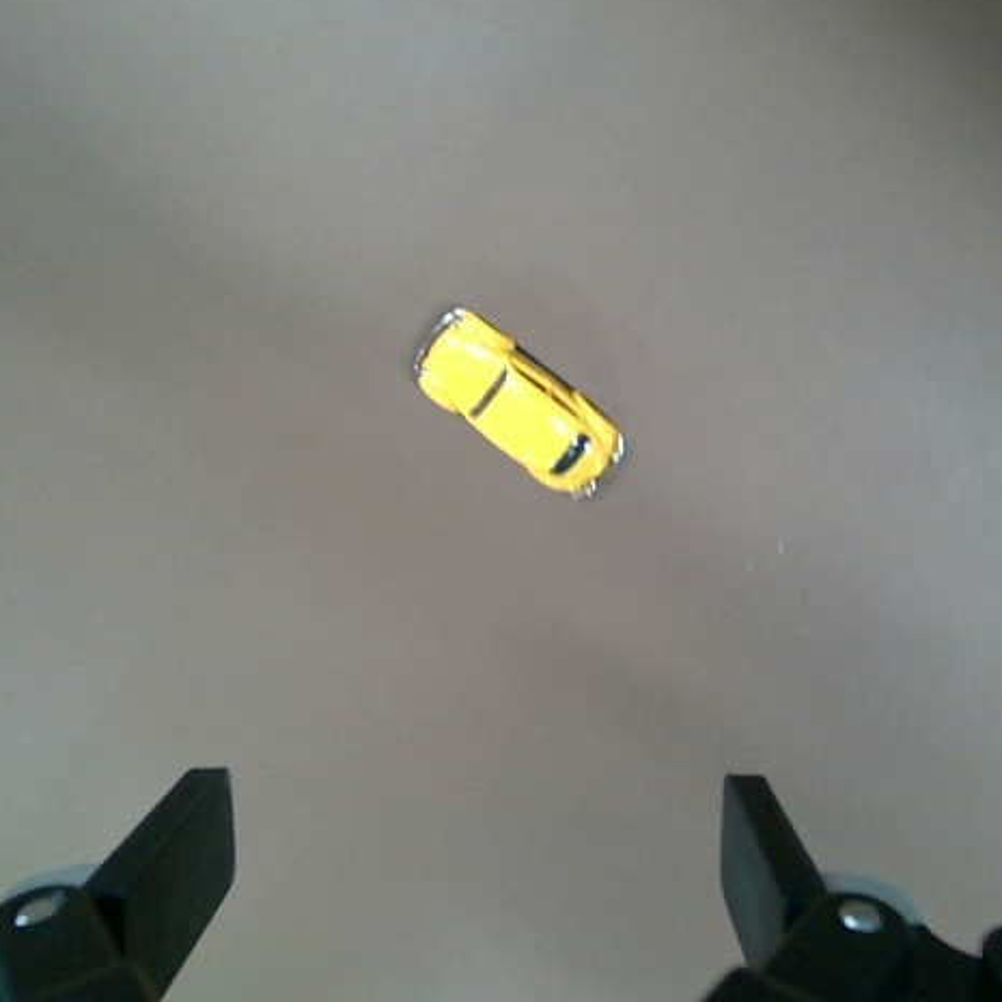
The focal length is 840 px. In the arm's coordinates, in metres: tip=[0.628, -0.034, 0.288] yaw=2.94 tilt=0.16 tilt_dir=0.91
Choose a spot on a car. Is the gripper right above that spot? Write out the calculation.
Car: at (518, 406)
Going straight down, the gripper lands at: (549, 477)
Offset right in the image: about -0.014 m
Offset up in the image: about 0.036 m
Image right, in the arm's axes = (cos(yaw), sin(yaw)) = (cos(2.94), sin(2.94)) = (-0.980, 0.200)
Image up, in the arm's axes = (-sin(yaw), cos(yaw)) = (-0.200, -0.980)
Move = offset right * image right + offset up * image up = -0.014 * (-0.980, 0.200) + 0.036 * (-0.200, -0.980) = (0.007, -0.038) m
Target = tip + move = (0.628, -0.034) + (0.007, -0.038) = (0.635, -0.072) m
Length of the move = sqrt(0.007^2 + (-0.038)^2) = 0.039 m
Lined up (within 0.02 m)? 0.039 >= 0.02, so no
